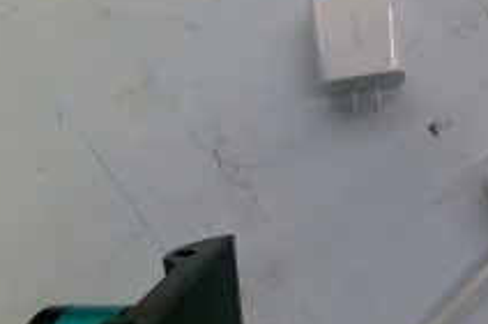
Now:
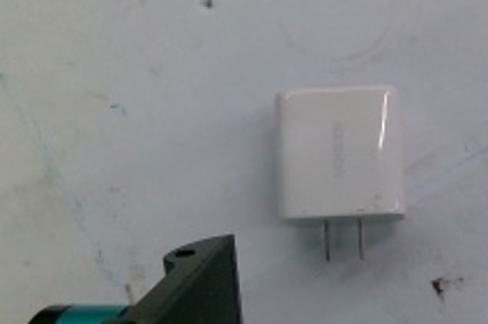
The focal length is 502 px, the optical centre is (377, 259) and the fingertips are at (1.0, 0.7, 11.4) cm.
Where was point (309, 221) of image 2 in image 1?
[339, 86]
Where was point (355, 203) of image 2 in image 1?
[371, 65]
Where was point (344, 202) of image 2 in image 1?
[363, 66]
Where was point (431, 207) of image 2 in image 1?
[423, 74]
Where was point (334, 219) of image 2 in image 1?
[357, 82]
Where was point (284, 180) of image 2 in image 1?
[319, 57]
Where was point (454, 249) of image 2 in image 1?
[442, 101]
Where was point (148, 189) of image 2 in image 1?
[221, 82]
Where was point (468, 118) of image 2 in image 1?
[443, 7]
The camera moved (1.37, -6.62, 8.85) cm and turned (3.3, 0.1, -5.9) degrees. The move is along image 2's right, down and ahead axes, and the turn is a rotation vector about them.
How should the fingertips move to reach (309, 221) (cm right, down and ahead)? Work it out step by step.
Same point in image 1: (339, 86)
Lens distortion: small
With the camera's turn undone = (339, 86) rotated by (-3.3, -0.1, 5.9) degrees = (355, 115)
Disparity in y = 115 - 221 = -106 px
Pixels from centre = 115 - 259 = -144 px
Depth = (focal length * move down - pixels from centre * move ahead) / disparity = (502 * (-6.62) - (-144) * 8.85) / (-106) = (-3323.24 - (-1274.4)) / (-106) = -2048.84 / (-106) = 19.3 cm
Right of the camera = (x - centre x) * depth / focal length = (309 - 377) * 19.3 / 502 = -2.6 cm
Down from the camera = (y - centre y) * depth / focal length = (221 - 259) * 19.3 / 502 = -1.5 cm
Offset = (right, down, depth) - fingertips = (-2.6, -1.5, 19.3) - (1.0, 0.7, 11.4) = (-3.6, -2.2, 7.9) cm
Would closing now pinch that exact spot? no
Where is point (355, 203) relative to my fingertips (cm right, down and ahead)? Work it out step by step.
Same point in image 1: (371, 65)
Lens distortion: small
With the camera's turn undone = (371, 65) rotated by (-3.3, -0.1, 5.9) degrees = (388, 98)
Disparity in y = 98 - 203 = -105 px
Pixels from centre = 98 - 259 = -161 px
Depth = (focal length * move down - pixels from centre * move ahead) / disparity = (502 * (-6.62) - (-161) * 8.85) / (-105) = (-3323.24 - (-1424.85)) / (-105) = -1898.39 / (-105) = 18.1 cm
Right of the camera = (x - centre x) * depth / focal length = (355 - 377) * 18.1 / 502 = -0.8 cm
Down from the camera = (y - centre y) * depth / focal length = (203 - 259) * 18.1 / 502 = -2.0 cm
Offset = (right, down, depth) - fingertips = (-0.8, -2.0, 18.1) - (1.0, 0.7, 11.4) = (-1.8, -2.7, 6.7) cm
Would closing now pinch that exact spot? no
